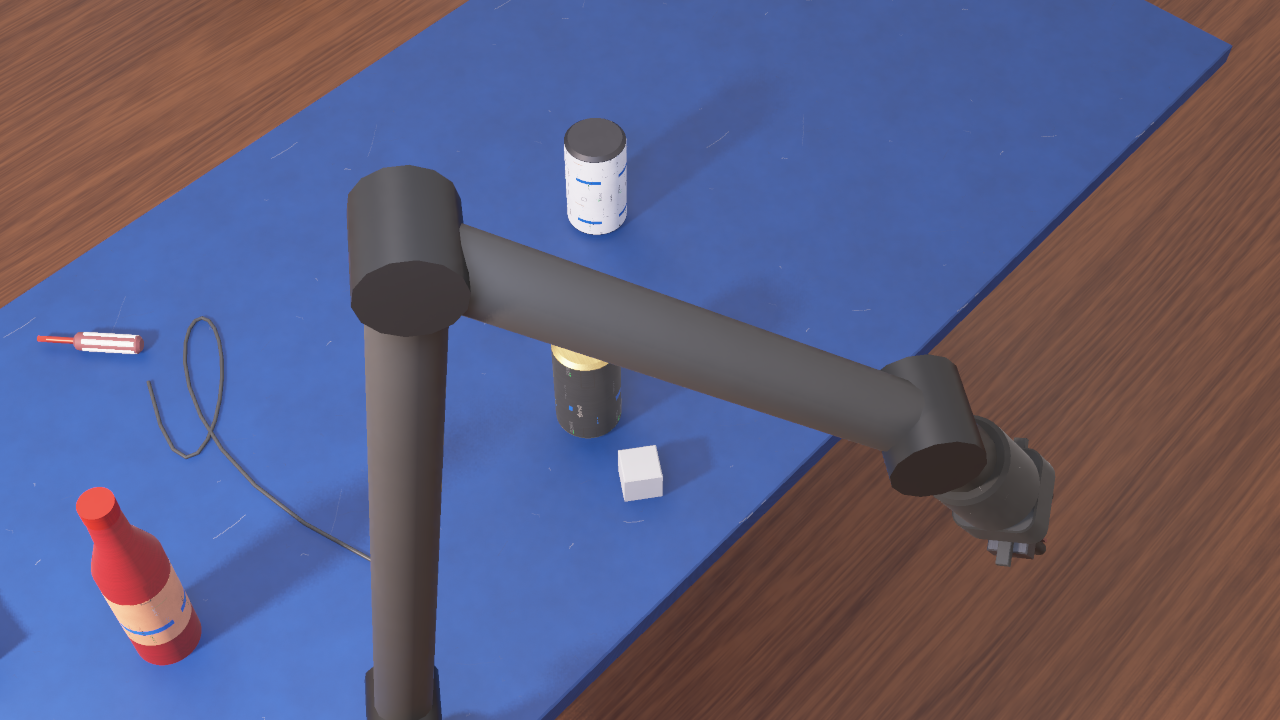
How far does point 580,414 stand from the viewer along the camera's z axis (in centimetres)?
146.5

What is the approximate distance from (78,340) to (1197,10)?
2253 mm

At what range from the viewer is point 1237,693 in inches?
81.45

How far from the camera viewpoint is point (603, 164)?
1.571 m

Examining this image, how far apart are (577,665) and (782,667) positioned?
79.4cm

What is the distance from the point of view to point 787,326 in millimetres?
1587

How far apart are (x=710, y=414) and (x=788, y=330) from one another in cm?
13.7

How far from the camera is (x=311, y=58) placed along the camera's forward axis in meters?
2.832

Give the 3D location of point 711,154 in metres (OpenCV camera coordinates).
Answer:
(0.083, -0.238, 1.738)

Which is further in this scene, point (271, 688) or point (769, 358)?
point (271, 688)

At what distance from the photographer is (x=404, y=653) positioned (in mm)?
1062

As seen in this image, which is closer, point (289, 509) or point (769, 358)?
point (769, 358)

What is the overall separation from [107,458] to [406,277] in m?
0.875

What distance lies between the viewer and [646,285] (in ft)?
5.317

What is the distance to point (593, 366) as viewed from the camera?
140.6 cm

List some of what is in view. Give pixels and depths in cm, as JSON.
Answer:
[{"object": "can", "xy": [585, 393], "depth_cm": 143.5}, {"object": "bottle", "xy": [138, 582], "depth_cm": 124.3}]

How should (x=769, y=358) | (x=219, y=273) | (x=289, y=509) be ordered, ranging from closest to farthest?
(x=769, y=358) < (x=289, y=509) < (x=219, y=273)

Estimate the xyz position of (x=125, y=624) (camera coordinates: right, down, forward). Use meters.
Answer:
(-0.444, 0.228, 1.296)
